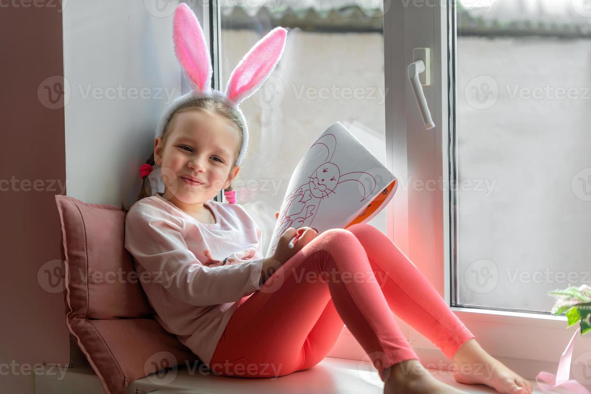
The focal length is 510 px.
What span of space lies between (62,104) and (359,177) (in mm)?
643

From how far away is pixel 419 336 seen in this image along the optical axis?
1192mm

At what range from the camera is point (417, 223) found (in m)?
1.21

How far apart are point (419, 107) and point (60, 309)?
2.97 ft

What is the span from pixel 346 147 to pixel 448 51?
34 centimetres

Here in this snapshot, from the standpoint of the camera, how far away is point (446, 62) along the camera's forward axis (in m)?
1.19

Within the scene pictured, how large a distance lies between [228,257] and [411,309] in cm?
41

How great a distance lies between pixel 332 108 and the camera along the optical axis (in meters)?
1.33

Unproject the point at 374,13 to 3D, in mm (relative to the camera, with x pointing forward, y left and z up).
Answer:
(1261, -195, 453)

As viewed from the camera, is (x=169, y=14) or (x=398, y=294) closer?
(x=398, y=294)

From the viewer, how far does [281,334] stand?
99 centimetres

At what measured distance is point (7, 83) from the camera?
1.12m

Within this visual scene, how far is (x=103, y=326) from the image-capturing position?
101 cm

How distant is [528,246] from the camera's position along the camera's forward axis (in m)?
1.17

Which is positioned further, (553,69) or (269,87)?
(269,87)

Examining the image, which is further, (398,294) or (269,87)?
(269,87)

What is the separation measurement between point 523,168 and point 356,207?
0.41 meters

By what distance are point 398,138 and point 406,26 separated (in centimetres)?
26

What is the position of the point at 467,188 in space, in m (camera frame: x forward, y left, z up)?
(1.21, -0.41, 0.02)

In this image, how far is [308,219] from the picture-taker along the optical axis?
43.9 inches

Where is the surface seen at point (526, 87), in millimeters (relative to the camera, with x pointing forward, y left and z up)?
(1151, -522, 247)
